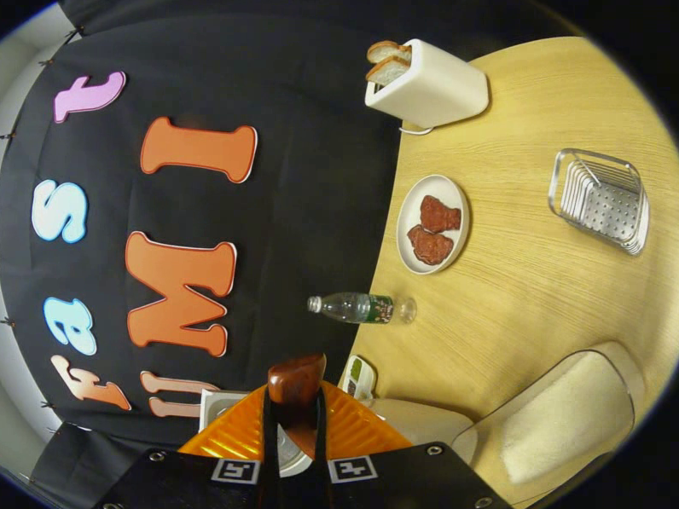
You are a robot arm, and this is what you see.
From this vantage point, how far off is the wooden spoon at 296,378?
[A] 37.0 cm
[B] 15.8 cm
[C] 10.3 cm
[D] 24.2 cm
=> C
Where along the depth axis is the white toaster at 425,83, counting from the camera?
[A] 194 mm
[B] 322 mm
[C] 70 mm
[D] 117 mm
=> B
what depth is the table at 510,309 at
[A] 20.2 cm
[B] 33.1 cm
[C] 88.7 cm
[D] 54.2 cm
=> B
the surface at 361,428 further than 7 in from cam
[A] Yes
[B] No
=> B
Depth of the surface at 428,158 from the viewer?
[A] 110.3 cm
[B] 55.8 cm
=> B
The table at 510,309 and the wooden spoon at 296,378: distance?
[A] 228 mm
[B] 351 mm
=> B
